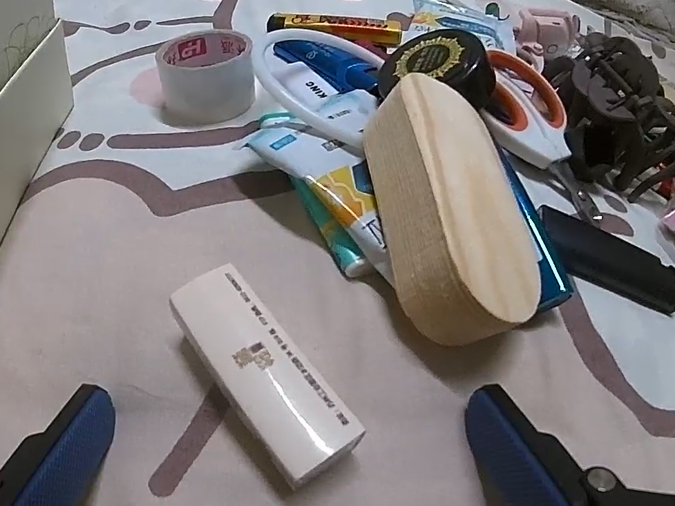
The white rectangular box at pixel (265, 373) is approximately 1.9 cm in width.
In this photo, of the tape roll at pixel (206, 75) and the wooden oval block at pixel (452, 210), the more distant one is the tape roll.
